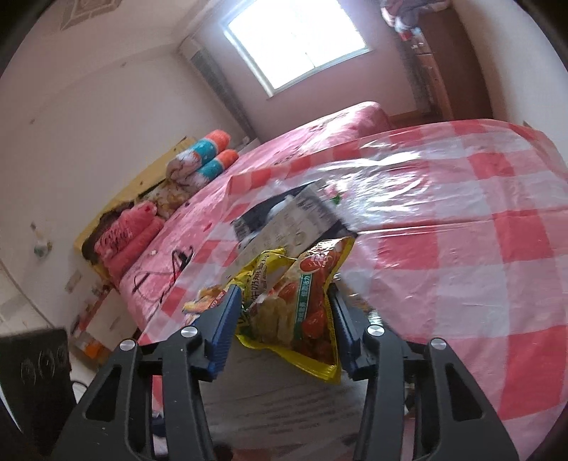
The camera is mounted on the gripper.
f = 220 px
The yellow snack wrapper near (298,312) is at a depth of 100 millimeters.
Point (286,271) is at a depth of 125 millimeters.
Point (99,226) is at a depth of 1328 millimeters.
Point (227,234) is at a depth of 390 millimeters.
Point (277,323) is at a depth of 103 millimeters.
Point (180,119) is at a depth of 2305 millimeters.
